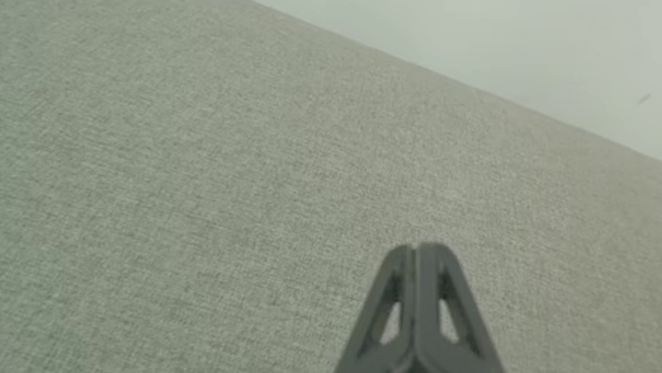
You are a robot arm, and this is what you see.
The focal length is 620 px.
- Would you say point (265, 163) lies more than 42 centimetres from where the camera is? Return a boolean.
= False
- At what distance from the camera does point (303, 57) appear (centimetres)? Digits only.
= 37.9
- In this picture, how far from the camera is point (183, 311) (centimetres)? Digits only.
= 20.0
